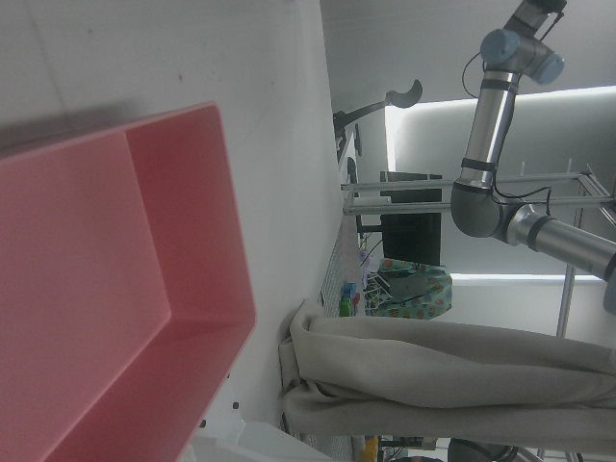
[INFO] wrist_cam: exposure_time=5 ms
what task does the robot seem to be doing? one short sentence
It seems to be handling a piece of cloth at a table.
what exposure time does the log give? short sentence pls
The logged exposure time is 5 ms.
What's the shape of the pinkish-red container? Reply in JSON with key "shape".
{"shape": "rectangular open box"}
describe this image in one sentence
A tilted view of a pale work surface with an open container on it, some bunched grey-beige fabric, and a jointed robot arm in front of metal framing and bright lights.
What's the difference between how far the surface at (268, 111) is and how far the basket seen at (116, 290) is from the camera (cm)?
44.4 cm
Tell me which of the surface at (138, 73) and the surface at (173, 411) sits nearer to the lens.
the surface at (173, 411)
